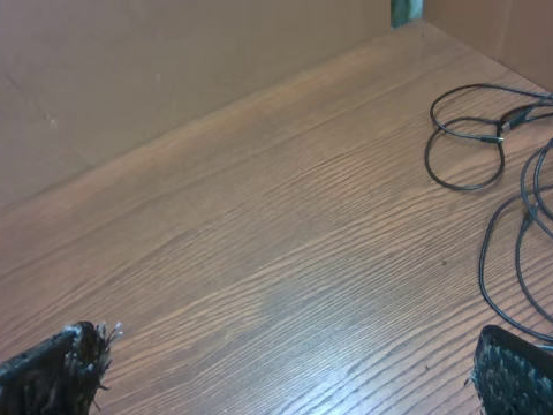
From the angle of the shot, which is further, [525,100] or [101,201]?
[101,201]

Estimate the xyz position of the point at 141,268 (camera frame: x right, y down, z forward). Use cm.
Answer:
(-19.6, 8.8, 55.4)

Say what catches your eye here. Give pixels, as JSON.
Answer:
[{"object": "cables", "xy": [524, 189]}]

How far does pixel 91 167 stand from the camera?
2.398 feet

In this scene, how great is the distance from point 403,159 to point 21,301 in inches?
23.97

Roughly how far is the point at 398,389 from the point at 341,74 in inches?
22.01

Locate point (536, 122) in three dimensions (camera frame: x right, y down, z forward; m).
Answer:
(0.384, -0.125, 0.528)

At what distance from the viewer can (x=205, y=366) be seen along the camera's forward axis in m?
0.441

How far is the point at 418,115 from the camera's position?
0.597 meters

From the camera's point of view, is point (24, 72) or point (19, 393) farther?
point (24, 72)

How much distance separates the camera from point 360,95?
664 mm

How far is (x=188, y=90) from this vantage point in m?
0.698

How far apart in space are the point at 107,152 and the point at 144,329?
1.247ft

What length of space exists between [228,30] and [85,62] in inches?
9.38

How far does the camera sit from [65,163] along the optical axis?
0.705m

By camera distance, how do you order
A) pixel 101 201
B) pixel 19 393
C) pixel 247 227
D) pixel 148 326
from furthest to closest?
pixel 101 201, pixel 247 227, pixel 148 326, pixel 19 393

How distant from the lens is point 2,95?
59.5 centimetres

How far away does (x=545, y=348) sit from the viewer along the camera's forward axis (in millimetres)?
360
